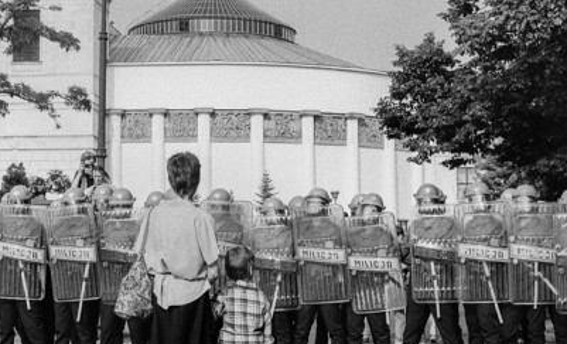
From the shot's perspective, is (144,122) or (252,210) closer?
(252,210)

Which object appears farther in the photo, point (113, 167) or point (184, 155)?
point (113, 167)

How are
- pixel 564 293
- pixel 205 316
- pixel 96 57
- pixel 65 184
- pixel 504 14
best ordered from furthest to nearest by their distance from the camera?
pixel 96 57 → pixel 65 184 → pixel 504 14 → pixel 564 293 → pixel 205 316

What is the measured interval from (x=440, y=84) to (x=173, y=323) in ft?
69.9

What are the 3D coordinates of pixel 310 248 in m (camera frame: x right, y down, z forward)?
(0.29, 0.83, 14.33)

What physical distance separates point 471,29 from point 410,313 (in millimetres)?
10793

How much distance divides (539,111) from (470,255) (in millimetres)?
12132

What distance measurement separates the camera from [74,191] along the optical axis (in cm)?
1439

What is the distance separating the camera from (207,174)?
255ft

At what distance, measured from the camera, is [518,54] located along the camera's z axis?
2358 centimetres

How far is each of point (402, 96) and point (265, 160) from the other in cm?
4846

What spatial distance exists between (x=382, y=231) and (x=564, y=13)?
18.7 feet

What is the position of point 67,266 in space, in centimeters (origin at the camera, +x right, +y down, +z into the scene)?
(-232, 102, 1404)

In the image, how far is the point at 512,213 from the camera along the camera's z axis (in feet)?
45.0

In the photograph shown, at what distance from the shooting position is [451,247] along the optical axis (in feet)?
45.5

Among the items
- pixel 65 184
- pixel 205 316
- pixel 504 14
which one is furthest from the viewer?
pixel 65 184

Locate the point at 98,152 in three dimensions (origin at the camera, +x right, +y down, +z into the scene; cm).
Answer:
(-333, -36, 2358)

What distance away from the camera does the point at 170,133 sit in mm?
77789

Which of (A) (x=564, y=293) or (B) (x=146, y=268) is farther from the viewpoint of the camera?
(A) (x=564, y=293)

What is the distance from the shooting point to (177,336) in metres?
9.22

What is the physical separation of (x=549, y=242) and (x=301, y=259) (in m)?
2.65

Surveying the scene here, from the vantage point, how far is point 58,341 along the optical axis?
46.7 ft

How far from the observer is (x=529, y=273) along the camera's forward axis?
536 inches
